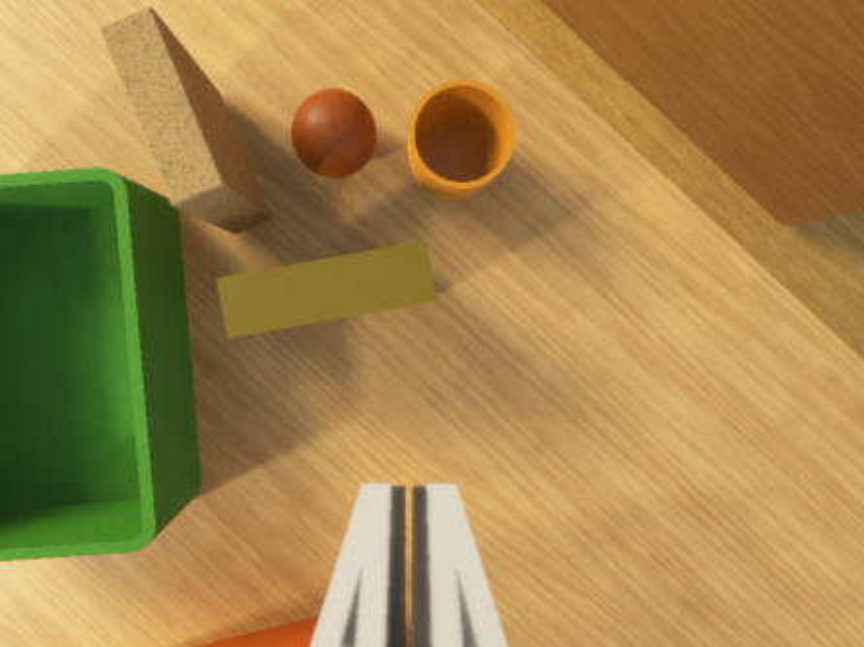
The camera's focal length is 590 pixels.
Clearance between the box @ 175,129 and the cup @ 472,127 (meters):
0.08 m
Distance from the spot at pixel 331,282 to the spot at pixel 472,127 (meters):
0.13 m
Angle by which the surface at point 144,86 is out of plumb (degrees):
90°
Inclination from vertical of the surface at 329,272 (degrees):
90°
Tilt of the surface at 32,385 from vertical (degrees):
90°
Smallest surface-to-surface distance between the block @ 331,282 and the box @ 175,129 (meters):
0.03 m
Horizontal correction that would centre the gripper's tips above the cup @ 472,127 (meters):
0.11 m
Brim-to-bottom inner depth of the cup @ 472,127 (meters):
0.05 m
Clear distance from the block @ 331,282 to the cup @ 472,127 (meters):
0.03 m
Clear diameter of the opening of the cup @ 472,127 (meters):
0.04 m
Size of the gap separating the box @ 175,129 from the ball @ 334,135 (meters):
0.03 m
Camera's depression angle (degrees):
86°
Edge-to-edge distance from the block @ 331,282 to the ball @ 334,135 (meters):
0.04 m
